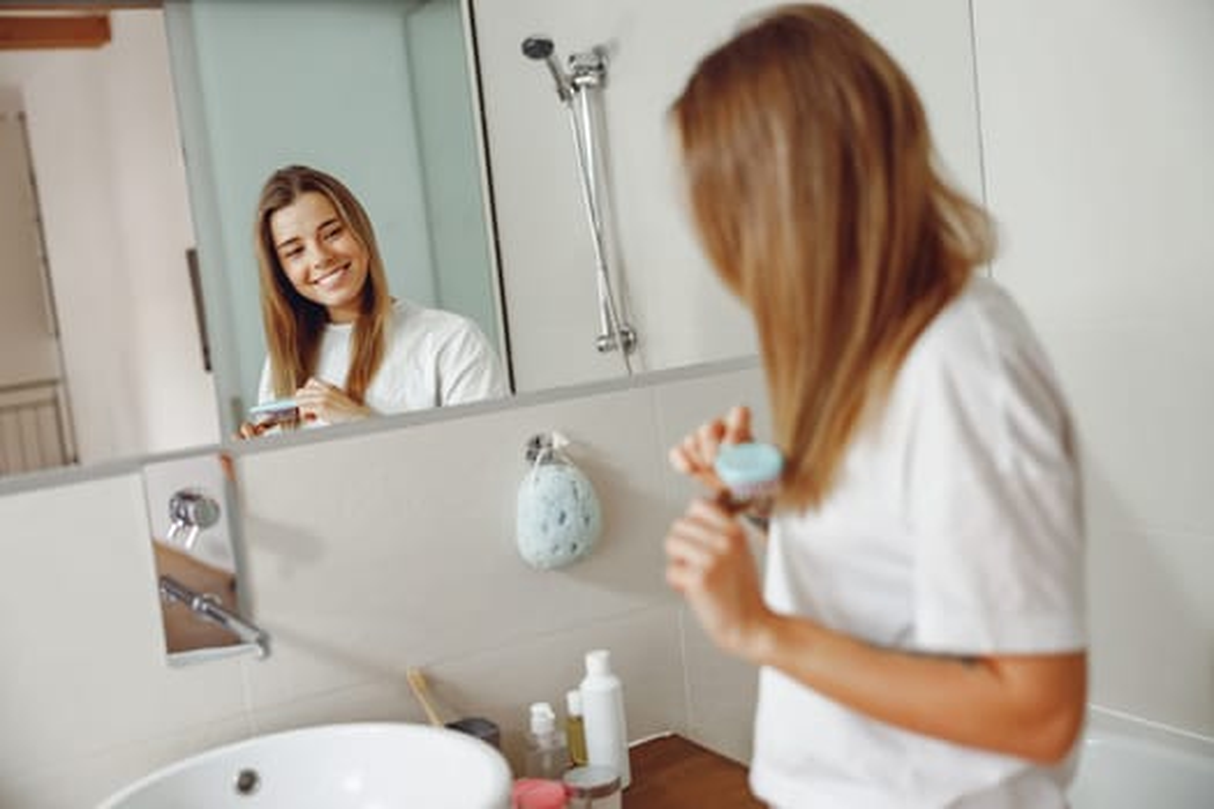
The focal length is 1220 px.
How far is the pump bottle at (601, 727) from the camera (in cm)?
142.8
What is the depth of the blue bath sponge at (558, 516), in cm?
146.5
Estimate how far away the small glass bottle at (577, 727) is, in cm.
146.2
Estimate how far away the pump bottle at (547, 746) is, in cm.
141.7
